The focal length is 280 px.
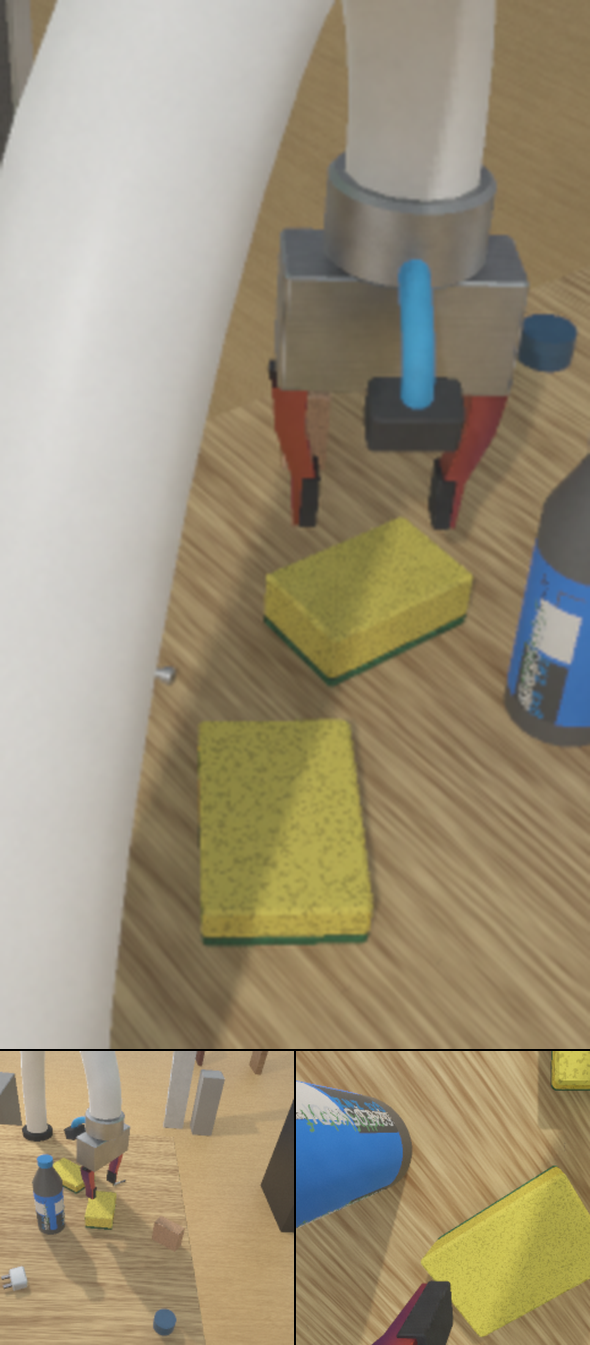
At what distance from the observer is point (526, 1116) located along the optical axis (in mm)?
166

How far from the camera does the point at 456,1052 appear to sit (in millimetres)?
170

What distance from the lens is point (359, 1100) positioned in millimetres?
159

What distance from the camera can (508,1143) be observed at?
0.173 metres

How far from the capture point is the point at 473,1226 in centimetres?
15.7

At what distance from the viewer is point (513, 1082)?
16.4 cm

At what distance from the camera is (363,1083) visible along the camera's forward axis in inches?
7.49

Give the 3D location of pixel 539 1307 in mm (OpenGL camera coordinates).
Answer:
(72, -81, -194)

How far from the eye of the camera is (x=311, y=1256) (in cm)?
23.1

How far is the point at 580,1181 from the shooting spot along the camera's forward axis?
0.165 m

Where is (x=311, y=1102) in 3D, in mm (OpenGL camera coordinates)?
(-44, 34, -121)
